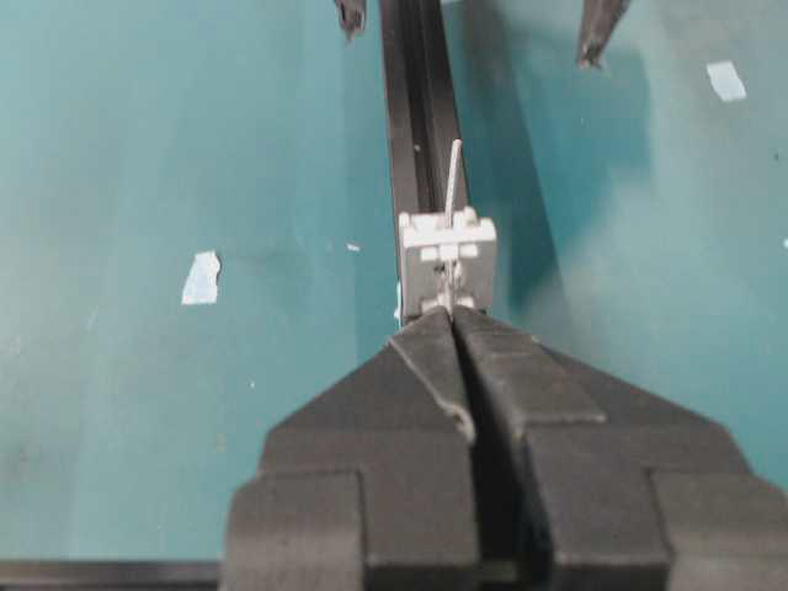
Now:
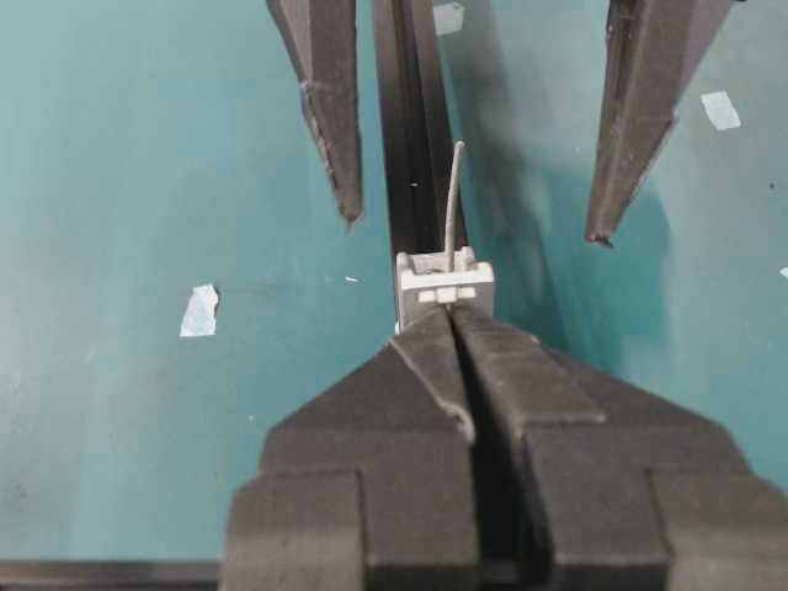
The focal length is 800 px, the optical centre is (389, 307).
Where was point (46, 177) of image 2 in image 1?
[45, 145]
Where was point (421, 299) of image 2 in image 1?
[423, 258]
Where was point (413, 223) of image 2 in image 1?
[415, 184]
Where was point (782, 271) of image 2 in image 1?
[784, 243]
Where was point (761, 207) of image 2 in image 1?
[765, 178]
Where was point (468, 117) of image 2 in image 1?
[471, 87]
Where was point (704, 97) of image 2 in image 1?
[710, 67]
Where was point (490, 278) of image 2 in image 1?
[492, 237]
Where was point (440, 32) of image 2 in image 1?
[444, 2]
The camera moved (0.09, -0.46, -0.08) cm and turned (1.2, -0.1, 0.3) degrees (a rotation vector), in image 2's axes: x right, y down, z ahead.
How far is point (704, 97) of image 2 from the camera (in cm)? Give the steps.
Match in image 1: (710, 67)
Lens distortion: small
With the camera's turn undone = (710, 67) rotated by (-1.2, 0.1, -0.3) degrees = (708, 83)
Disparity in y = 83 - 97 = -14 px
Pixels from centre = 83 - 307 = -224 px
Depth = (focal length × move down - pixels from centre × move ahead) / disparity = (800 × (-0.46) - (-224) × (-0.08)) / (-14) = (-368 - 17.92) / (-14) = -385.92 / (-14) = 27.6 cm
